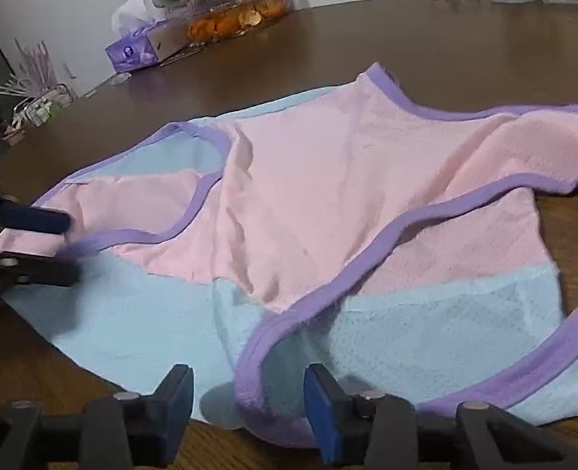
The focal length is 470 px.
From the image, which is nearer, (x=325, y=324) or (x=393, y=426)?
(x=393, y=426)

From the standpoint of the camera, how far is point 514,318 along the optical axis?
161 mm

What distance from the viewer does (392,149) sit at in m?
0.282

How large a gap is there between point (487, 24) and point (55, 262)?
18.18 inches

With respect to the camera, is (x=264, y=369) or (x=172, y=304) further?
(x=172, y=304)

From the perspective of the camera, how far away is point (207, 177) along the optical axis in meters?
0.332

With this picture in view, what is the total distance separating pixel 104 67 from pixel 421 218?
5.680 feet

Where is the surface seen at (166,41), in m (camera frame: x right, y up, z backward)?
(-0.230, 0.376, -0.845)

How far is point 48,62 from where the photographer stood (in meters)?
2.057

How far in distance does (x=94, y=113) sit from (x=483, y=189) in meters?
0.684

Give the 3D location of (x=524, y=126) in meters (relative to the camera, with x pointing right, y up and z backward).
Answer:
(0.124, 0.058, -0.224)

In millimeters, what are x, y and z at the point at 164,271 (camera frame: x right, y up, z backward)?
(-69, -20, -258)

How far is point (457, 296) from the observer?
180 mm

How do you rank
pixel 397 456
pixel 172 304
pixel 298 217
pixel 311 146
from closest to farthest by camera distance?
pixel 397 456, pixel 172 304, pixel 298 217, pixel 311 146

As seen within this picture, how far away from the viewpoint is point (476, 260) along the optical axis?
0.631ft

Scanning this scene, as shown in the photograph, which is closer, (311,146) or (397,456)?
(397,456)

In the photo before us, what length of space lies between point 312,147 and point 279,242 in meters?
0.095

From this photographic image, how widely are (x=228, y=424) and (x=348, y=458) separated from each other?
88mm

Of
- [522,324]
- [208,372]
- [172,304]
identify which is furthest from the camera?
[172,304]

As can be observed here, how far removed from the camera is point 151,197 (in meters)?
0.340

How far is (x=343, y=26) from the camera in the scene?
0.598 m

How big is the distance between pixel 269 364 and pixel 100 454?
9.9 cm

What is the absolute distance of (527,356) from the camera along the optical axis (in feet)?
0.458
